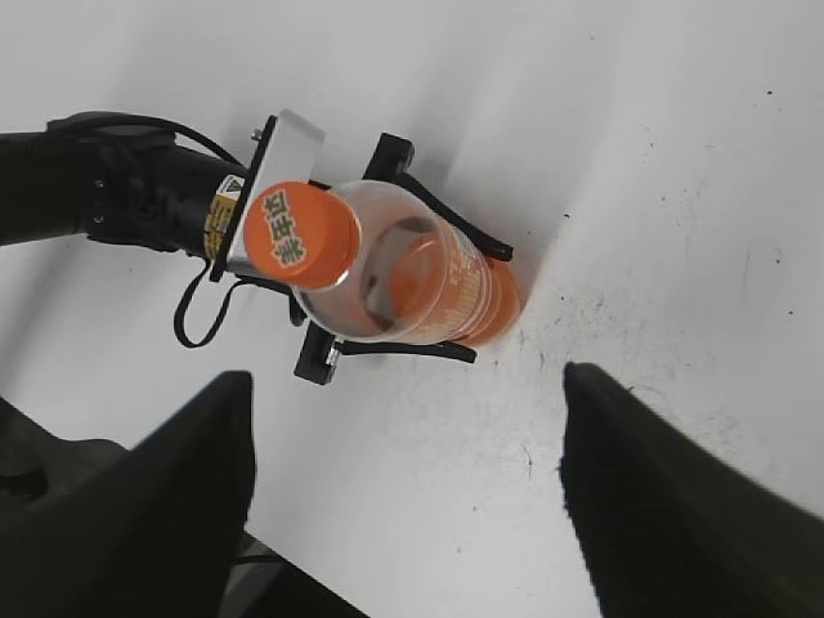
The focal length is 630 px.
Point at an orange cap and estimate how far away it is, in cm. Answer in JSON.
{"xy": [301, 232], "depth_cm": 18.0}
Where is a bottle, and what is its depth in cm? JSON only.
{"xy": [374, 264], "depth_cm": 20.5}
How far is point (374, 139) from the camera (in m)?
0.442
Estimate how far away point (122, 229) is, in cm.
35.3
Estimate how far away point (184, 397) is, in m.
0.471
